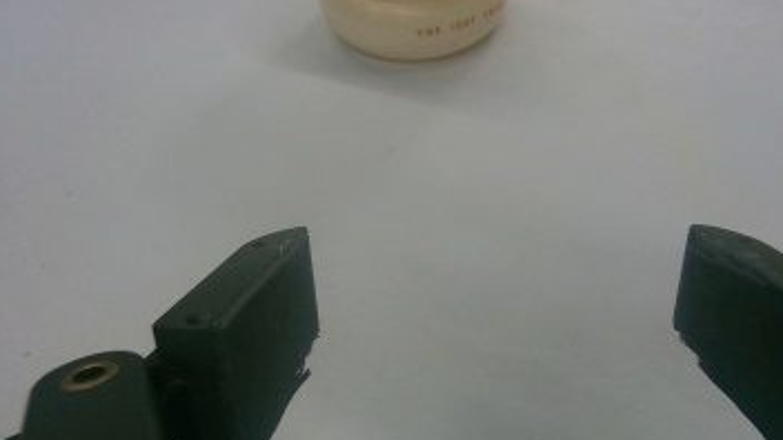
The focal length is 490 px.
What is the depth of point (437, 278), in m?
0.182
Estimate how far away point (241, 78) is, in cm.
25.2
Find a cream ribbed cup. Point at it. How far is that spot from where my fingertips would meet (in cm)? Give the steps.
Where the fingertips would meet: at (500, 285), depth ≈ 11.2 cm
Cream ribbed cup: at (401, 25), depth ≈ 23.4 cm
Ahead = object depth - fingertip depth = 23.4 - 11.2 = 12.2 cm
Right of the fingertips ≈ -3.8 cm
Down from the fingertips ≈ -11.9 cm
Straight-line distance = √(ahead² + right² + down²) = √(12.2² + (-3.8)² + (-11.9)²) = 17.5 cm
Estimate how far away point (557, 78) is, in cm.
24.9
